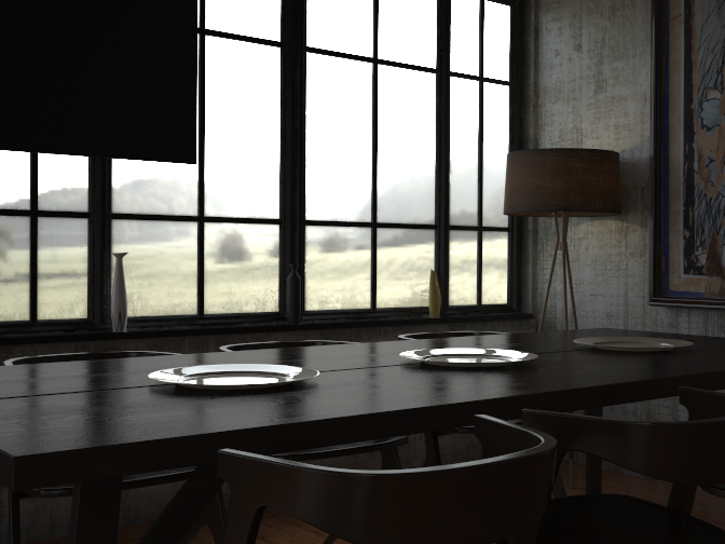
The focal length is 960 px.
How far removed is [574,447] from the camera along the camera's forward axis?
246 centimetres

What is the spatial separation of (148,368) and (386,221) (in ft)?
9.66

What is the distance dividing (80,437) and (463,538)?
86 centimetres

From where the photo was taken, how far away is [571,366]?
3.46 metres

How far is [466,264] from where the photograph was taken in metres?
6.53

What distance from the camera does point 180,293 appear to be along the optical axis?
530cm

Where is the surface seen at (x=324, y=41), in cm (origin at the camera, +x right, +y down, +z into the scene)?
(-23, -140, 581)

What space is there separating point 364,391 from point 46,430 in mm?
940

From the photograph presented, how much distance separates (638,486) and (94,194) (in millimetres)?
3588

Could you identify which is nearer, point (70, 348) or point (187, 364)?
point (187, 364)

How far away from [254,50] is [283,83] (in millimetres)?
255

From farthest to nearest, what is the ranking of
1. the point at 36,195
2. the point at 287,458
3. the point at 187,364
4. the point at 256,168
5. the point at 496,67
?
the point at 496,67
the point at 256,168
the point at 36,195
the point at 287,458
the point at 187,364

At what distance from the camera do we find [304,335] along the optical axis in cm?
565

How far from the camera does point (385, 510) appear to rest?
1819 millimetres

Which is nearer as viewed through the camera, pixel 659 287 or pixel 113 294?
pixel 113 294

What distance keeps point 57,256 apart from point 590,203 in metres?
3.01

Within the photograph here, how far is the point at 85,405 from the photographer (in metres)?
2.57

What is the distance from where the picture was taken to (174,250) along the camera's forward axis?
5.28 m

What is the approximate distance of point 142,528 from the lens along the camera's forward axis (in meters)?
4.98

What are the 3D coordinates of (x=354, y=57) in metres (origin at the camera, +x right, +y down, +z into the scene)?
(-0.05, -1.33, 5.94)

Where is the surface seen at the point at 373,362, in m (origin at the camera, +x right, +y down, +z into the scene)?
(0.04, 0.34, 3.60)

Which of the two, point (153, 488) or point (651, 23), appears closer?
point (153, 488)

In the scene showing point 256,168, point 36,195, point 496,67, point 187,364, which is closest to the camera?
point 187,364
